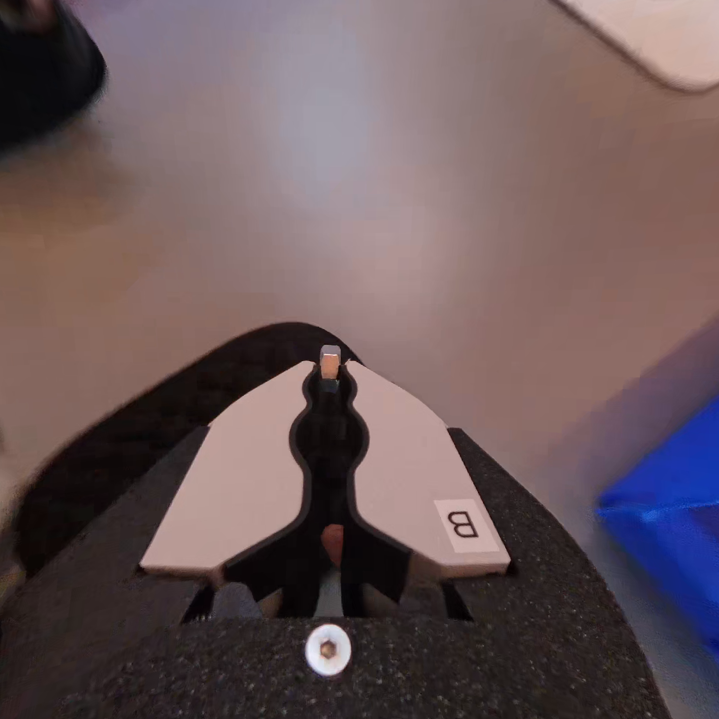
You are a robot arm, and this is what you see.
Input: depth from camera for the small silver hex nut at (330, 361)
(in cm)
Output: 14.2
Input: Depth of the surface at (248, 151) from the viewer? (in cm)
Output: 26.0
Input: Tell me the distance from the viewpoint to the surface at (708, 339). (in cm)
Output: 22.6
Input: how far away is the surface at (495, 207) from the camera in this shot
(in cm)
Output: 25.0
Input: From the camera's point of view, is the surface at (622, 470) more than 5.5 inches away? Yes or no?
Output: Yes.
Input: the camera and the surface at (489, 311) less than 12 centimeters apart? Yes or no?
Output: No.
